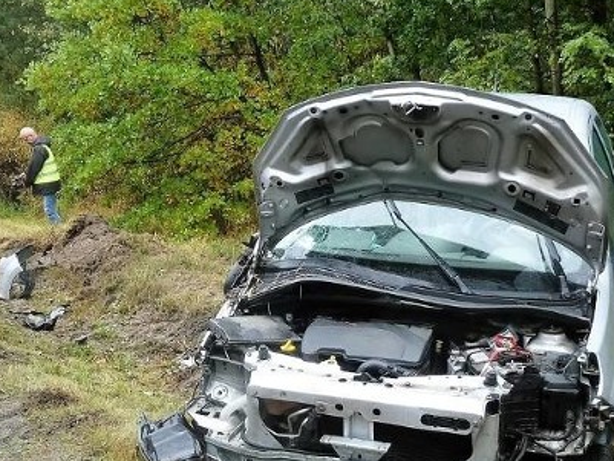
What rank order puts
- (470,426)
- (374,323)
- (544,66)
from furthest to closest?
(544,66) → (374,323) → (470,426)

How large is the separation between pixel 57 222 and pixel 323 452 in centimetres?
1020

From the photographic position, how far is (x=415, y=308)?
4.30 meters

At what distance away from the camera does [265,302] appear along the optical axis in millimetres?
4556

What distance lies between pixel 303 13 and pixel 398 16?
1.65 meters

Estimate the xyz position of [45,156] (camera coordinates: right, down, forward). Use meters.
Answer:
(-4.00, -1.13, 12.91)

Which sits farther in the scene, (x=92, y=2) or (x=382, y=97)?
(x=92, y=2)

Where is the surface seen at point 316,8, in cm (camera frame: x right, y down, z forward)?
(12, -345, 1380)

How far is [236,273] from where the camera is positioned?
4.94 metres

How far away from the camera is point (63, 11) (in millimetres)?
12917

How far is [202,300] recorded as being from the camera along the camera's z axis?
307 inches

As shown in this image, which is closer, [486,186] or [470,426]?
[470,426]

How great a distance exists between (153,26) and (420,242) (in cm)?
965

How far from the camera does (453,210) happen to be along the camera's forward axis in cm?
471

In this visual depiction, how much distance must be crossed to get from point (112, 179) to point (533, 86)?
6.65 m

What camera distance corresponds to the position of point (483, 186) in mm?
4568

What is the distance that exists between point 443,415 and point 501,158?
152 cm

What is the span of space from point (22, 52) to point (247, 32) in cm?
1109

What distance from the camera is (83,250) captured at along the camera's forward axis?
31.2 ft

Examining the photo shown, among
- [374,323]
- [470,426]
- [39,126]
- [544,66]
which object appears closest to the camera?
[470,426]

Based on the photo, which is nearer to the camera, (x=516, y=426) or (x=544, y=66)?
(x=516, y=426)

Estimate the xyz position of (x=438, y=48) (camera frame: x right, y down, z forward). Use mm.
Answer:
(1897, -2652, 13086)

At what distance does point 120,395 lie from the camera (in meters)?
5.72
